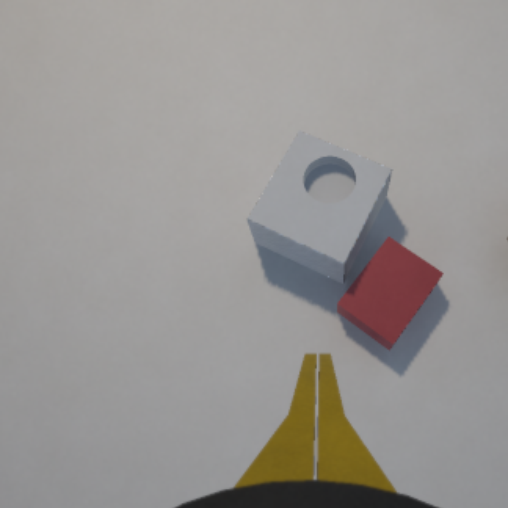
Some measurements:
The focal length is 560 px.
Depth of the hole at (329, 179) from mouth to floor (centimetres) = 1cm
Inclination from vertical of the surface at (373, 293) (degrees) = 90°
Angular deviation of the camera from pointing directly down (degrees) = 21°
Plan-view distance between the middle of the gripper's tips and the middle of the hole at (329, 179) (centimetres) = 12cm
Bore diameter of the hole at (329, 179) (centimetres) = 3cm
